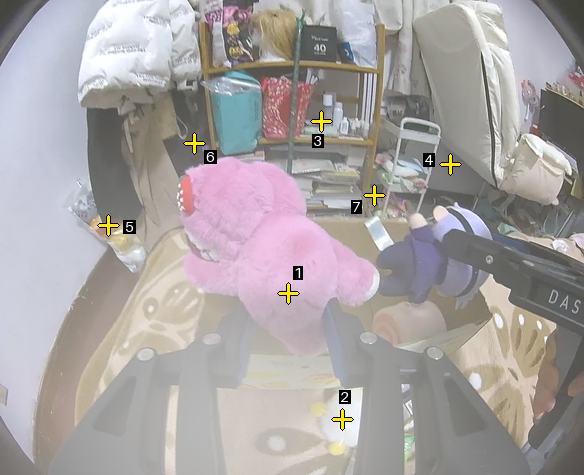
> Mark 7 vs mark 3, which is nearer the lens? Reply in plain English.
Looking at mark 7 and mark 3, the camera sits closer to mark 3.
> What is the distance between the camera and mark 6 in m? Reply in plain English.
From the lens, mark 6 is about 0.890 m away.
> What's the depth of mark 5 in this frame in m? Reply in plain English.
Mark 5 lies at roughly 0.691 m from the camera.
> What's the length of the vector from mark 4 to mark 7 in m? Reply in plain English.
In the real scene, mark 4 and mark 7 are separated by 0.656 m, point to point.
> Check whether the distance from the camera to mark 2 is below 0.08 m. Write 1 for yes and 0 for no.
0
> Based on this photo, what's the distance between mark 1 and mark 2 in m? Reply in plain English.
The 3D distance between mark 1 and mark 2 comes to 0.146 m.
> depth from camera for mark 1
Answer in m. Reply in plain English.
The distance between the lens and mark 1 is 0.088 m.
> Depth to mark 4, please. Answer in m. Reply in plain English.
The distance from the camera to mark 4 is 1.141 m.
